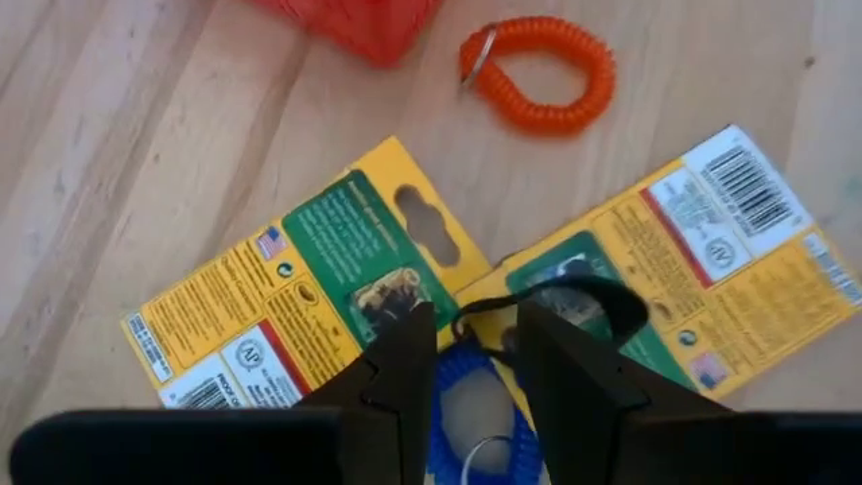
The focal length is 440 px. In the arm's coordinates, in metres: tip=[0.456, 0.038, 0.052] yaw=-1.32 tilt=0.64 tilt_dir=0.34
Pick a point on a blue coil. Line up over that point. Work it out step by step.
Blue coil: at (463, 403)
Where the gripper would land: (472, 330)
Gap right in the picture ≈ -0.003 m
Gap up in the picture ≈ -0.023 m
Picture right, in the arm's axes = (cos(yaw), sin(yaw)) = (cos(-1.32), sin(-1.32)) = (0.248, -0.969)
Picture up, in the arm's axes = (-sin(yaw), cos(yaw)) = (0.969, 0.248)
Move = gap right × picture right + gap up × picture up = -0.003 × (0.248, -0.969) + (-0.023) × (0.969, 0.248) = (-0.023, -0.003) m
Goal = tip + move = (0.456, 0.038) + (-0.023, -0.003) = (0.433, 0.035) m
Distance to move = √((-0.023)² + (-0.003)²) = 0.023 m
Lined up to begin with (within 0.02 m)? 0.023 ≥ 0.02, so no
